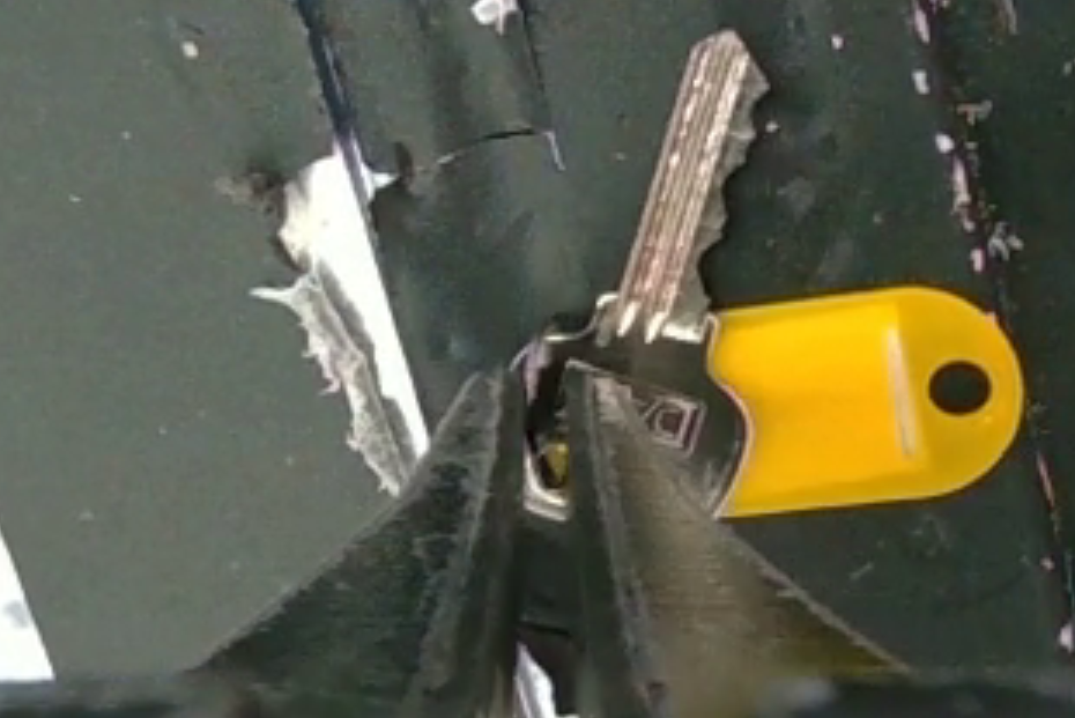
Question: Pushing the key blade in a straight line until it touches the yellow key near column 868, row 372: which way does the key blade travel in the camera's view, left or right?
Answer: right

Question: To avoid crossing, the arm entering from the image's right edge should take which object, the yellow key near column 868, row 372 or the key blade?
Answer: the yellow key

